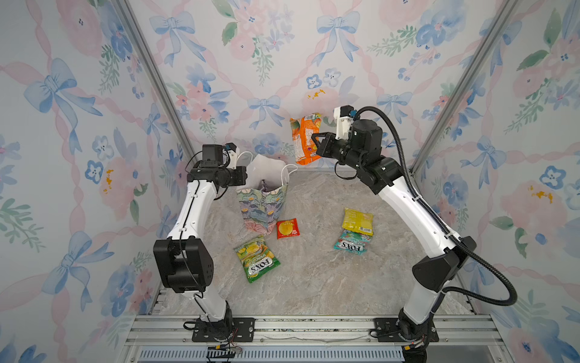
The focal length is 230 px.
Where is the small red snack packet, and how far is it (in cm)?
(286, 229), 98.9 cm
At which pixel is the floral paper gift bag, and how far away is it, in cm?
(262, 200), 82.8 cm
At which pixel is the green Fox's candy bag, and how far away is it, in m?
(258, 260), 0.882 m
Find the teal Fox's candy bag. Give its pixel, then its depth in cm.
(356, 242), 91.9 cm
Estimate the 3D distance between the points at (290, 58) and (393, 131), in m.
0.57
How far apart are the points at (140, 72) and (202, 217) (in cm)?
66.0
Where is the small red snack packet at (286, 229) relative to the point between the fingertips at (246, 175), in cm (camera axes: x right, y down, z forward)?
15.3, 22.5, 11.6
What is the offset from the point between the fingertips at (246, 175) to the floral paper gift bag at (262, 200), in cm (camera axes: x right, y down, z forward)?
6.8, 9.3, -4.5
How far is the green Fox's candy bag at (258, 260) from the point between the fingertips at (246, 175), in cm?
33.3
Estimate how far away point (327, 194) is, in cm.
112.2
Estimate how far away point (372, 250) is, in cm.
94.0
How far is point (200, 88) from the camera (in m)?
0.92
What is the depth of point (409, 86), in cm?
92.2
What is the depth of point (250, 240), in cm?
94.7
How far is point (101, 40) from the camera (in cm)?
63.9
